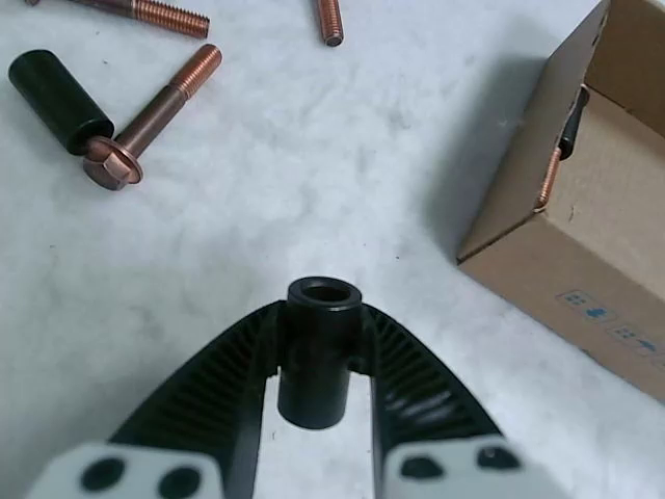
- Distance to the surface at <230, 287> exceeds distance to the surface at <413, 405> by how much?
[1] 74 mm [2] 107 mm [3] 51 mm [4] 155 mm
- [1]
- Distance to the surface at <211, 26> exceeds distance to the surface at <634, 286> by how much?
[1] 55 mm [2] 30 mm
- [1]
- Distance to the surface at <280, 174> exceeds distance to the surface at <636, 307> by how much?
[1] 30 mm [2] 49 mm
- [1]
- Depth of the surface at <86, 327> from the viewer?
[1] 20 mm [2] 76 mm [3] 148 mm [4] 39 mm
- [3]
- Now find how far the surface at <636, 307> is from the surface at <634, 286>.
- 11 mm.
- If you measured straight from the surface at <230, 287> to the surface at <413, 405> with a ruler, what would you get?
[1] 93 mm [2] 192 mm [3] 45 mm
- [1]
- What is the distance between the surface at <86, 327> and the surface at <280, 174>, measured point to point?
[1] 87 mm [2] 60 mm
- [1]
